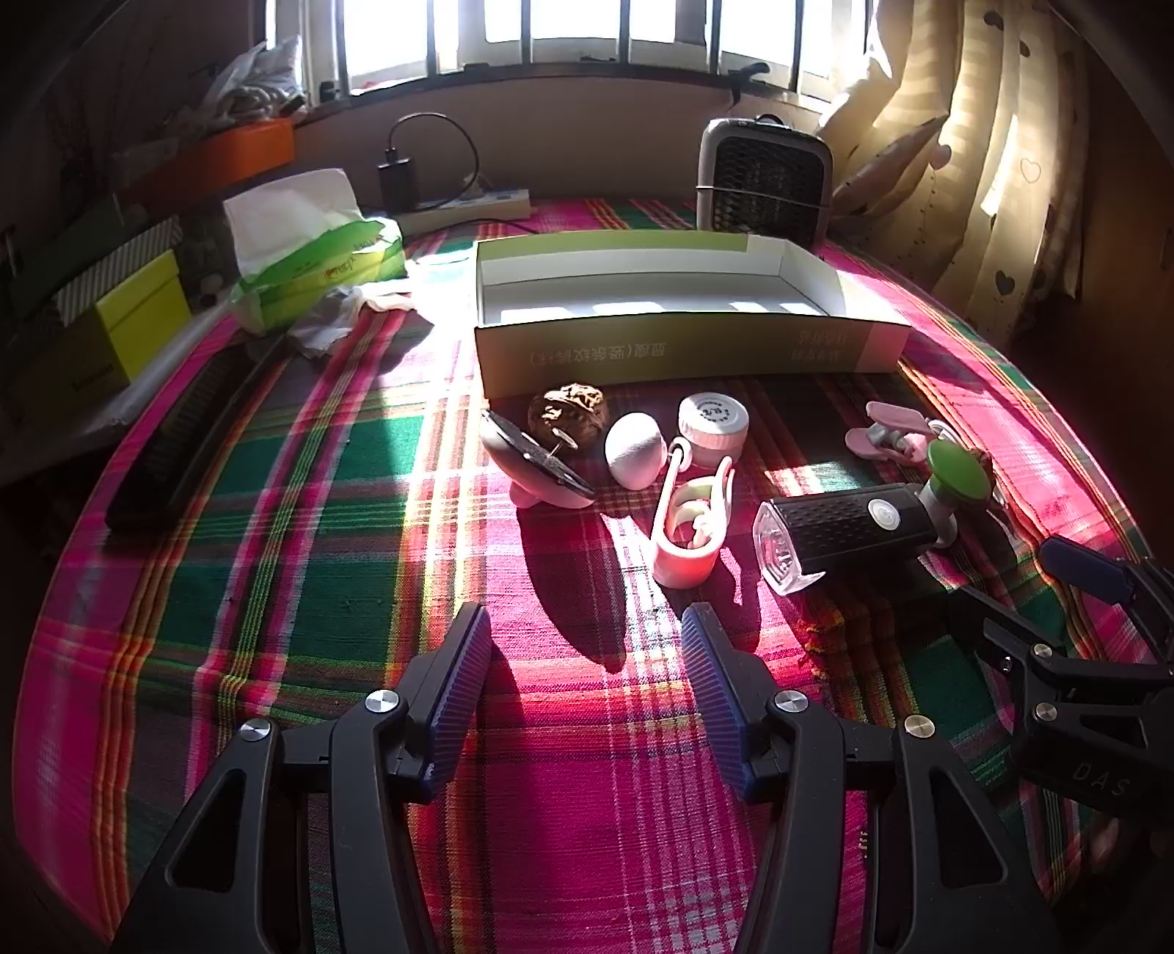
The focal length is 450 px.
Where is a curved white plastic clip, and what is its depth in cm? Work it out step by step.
Location: (698, 501)
Opposite edges: (657, 508), (728, 524)
Size in pixels = sqrt((728 - 657)^2 + (524 - 508)^2) = 73 px
Physical size: about 2.2 cm
Distance = focal length * physical size / size in pixels = 450 * 2.2 / 73 = 13.6 cm
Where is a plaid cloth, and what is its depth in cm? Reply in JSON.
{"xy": [352, 508], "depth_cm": 15.7}
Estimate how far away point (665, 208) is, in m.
0.493
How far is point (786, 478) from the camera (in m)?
0.167
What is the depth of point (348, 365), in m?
0.226
